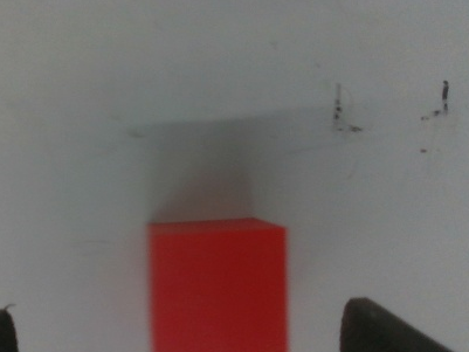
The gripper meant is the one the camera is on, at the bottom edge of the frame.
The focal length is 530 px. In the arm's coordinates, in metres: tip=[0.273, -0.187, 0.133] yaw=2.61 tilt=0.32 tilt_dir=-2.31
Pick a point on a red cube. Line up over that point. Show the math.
Red cube: at (219, 297)
Going straight down, the gripper lands at: (168, 282)
Offset right in the picture ≈ 0.017 m
Offset up in the picture ≈ -0.006 m
Picture right, in the arm's axes = (cos(yaw), sin(yaw)) = (cos(2.61), sin(2.61)) = (-0.862, 0.507)
Picture up, in the arm's axes = (-sin(yaw), cos(yaw)) = (-0.507, -0.862)
Move = offset right × picture right + offset up × picture up = 0.017 × (-0.862, 0.507) + (-0.006) × (-0.507, -0.862) = (-0.012, 0.014) m
New position = tip + move = (0.273, -0.187) + (-0.012, 0.014) = (0.261, -0.173) m
Distance to move = √((-0.012)² + 0.014²) = 0.018 m
Lined up before moving (within 0.02 m)? 0.018 < 0.02, so yes
